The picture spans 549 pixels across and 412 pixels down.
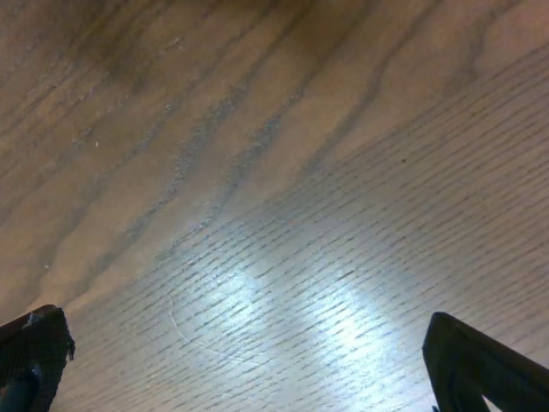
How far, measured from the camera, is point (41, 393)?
81 millimetres

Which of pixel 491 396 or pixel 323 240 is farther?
pixel 323 240

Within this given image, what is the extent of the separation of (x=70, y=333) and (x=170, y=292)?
0.062m

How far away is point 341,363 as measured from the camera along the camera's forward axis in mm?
199

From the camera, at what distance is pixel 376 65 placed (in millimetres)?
149

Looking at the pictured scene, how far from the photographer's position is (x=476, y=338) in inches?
3.18

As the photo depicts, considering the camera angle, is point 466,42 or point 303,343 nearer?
point 466,42

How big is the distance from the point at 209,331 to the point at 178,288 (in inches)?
1.14

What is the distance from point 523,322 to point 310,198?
4.93 inches

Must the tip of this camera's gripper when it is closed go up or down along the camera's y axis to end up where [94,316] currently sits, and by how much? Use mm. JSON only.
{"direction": "down", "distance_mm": 23}

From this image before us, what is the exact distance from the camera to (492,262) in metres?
0.181

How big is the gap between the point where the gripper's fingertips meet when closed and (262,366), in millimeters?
116

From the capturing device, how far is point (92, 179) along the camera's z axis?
0.160m

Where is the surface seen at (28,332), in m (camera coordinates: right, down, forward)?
(-0.053, 0.027, 0.075)

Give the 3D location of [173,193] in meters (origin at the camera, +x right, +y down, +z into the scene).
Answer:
(-0.046, -0.005, 0.164)

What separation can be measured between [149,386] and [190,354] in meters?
0.034

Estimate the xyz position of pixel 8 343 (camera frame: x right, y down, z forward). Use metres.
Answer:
(-0.053, 0.028, 0.069)

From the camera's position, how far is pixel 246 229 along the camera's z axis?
0.171 metres

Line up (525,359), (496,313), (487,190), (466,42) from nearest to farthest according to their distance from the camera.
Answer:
(525,359)
(466,42)
(487,190)
(496,313)

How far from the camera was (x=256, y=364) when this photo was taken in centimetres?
19.8

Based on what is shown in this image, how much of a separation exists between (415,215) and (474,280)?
0.046 metres

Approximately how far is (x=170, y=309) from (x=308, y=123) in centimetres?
11.3

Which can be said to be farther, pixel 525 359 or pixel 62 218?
pixel 62 218

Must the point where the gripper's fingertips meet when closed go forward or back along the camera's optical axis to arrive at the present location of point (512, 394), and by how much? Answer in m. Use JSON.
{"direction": "back", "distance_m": 0.026}

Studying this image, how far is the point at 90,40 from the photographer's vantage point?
14.1 centimetres

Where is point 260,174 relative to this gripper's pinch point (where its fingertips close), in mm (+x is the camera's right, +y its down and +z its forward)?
(2, -48, 68)

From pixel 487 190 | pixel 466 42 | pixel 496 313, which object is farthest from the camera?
pixel 496 313
